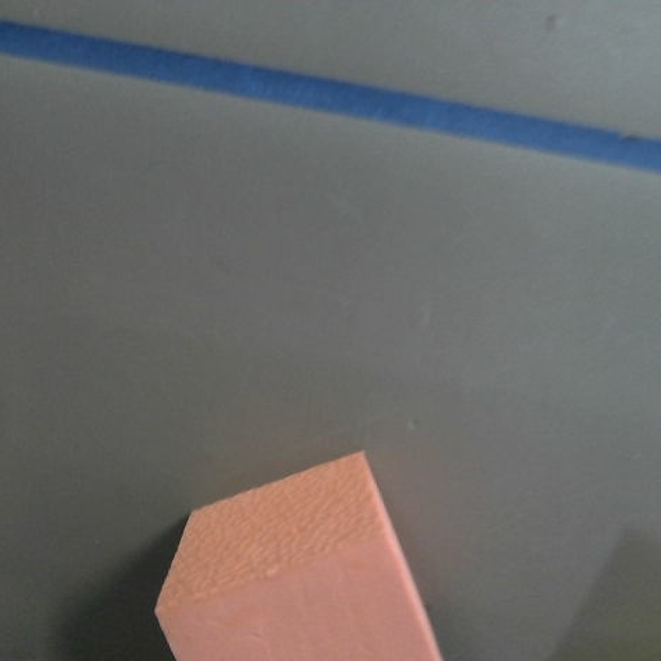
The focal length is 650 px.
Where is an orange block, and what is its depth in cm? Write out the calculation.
Pixel: (289, 580)
Opposite edges: (169, 643), (404, 560)
Apparent size = √((404 - 169)² + (643 - 560)²) = 249 px
True size ≈ 5.9 cm
Distance from the camera = focal length · true size / apparent size = 650 · 5.9 / 249 = 15.4 cm
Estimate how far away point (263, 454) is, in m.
0.21
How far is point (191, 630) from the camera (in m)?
0.15
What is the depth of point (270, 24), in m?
0.19
